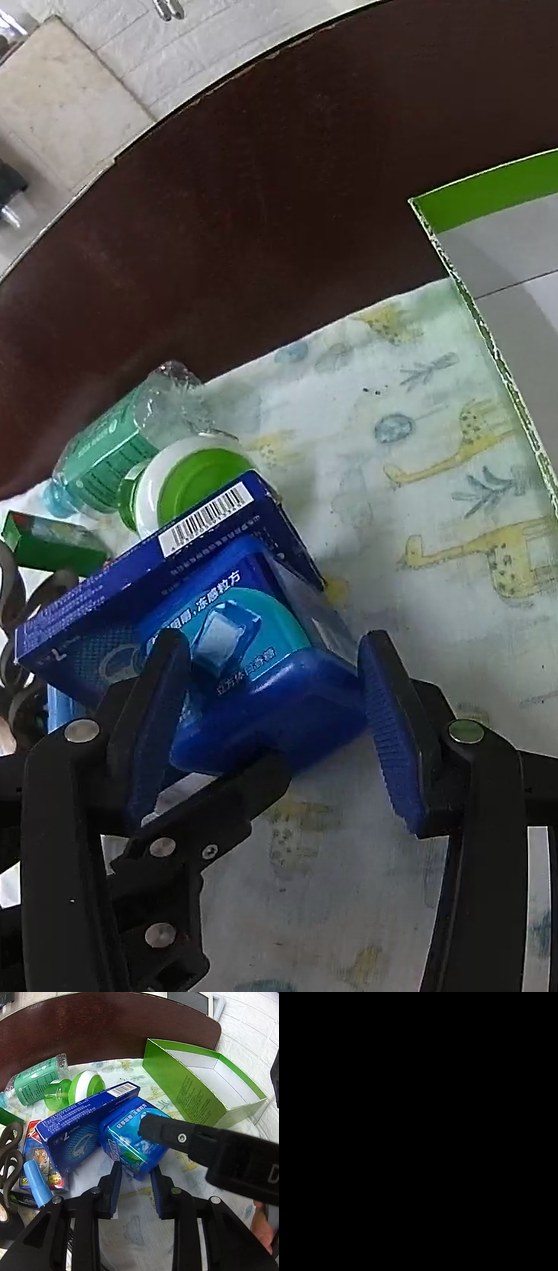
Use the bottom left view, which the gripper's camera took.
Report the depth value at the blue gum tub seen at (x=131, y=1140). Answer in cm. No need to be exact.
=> 10
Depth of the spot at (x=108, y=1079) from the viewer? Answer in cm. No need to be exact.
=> 22
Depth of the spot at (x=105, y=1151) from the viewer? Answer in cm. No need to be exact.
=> 13
